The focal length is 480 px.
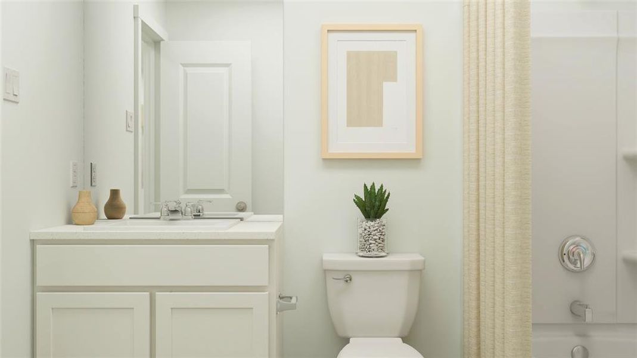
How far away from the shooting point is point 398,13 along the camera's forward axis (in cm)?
210

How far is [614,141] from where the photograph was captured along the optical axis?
2.11 m

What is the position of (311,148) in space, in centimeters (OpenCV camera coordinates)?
(-3, -13, 210)

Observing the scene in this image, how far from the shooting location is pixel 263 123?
212cm

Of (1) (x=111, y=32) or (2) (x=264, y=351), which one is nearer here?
(2) (x=264, y=351)

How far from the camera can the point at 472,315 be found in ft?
6.15

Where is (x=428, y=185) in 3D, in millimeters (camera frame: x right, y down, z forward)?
(476, 27, 2102)

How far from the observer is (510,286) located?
144cm

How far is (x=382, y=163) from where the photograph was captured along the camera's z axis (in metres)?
2.10

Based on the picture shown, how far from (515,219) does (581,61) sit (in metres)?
1.08

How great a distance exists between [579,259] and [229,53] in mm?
1769

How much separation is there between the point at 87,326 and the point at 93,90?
0.99 metres

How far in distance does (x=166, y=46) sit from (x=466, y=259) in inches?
61.6

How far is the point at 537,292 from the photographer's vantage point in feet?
6.93

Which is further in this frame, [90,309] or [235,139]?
[235,139]

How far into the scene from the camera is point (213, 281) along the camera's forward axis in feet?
5.45

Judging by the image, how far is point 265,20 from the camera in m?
2.13

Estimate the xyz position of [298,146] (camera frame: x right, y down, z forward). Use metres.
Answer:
(-0.09, -0.14, 2.11)

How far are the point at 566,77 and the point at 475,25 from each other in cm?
55

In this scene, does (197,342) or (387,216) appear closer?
(197,342)

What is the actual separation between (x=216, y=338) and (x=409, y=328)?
0.77 meters
